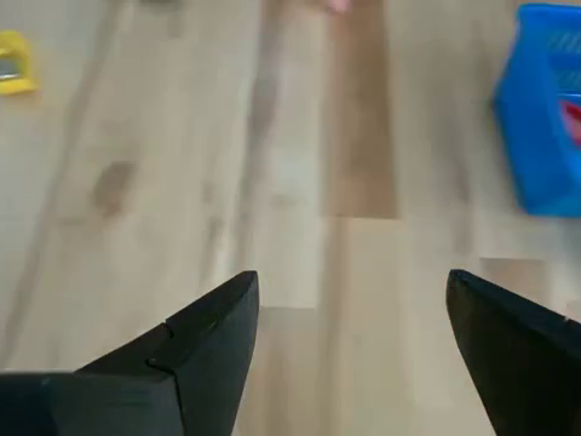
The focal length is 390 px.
Measured from the fingertips, the yellow stapler located at (1, 63) is two hundred thirty-one millimetres away.
